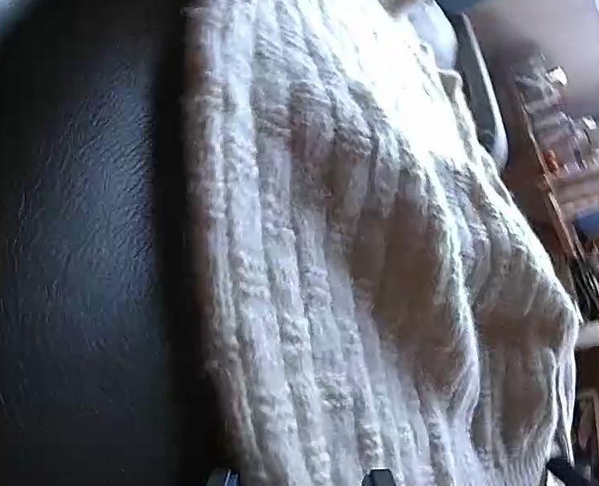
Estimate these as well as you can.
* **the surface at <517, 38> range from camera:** 1.5 metres
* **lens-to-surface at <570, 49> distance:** 1.6 metres
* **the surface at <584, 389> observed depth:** 2.7 metres
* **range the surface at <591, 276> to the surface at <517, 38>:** 1.0 metres
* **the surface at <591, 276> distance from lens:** 1.9 metres
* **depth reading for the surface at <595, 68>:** 1.6 metres
